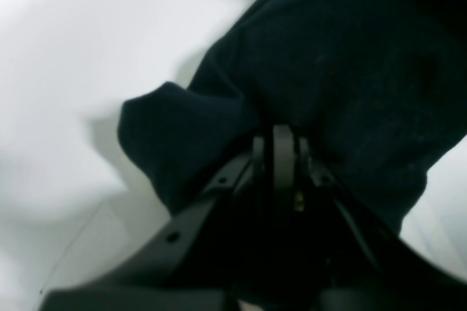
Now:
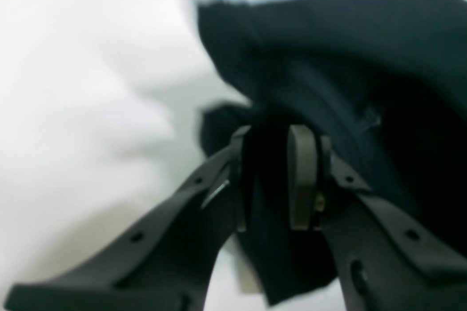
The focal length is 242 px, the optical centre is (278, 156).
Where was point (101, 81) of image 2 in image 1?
out of view
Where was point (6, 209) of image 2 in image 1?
out of view
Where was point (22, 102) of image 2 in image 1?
out of view
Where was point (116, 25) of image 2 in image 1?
out of view
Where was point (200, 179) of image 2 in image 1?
on the gripper
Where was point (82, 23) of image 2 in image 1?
out of view
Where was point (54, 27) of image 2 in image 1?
out of view
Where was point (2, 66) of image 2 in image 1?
out of view
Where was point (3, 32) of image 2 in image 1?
out of view
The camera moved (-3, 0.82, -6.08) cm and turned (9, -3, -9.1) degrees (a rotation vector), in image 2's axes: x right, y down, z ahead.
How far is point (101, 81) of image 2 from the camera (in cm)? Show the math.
Same point in image 1: out of view, so can't triangulate
Depth by eye ≈ 14.6 cm
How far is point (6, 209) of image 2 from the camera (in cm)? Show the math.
Same point in image 1: out of view, so can't triangulate
Depth by eye ≈ 12.6 cm
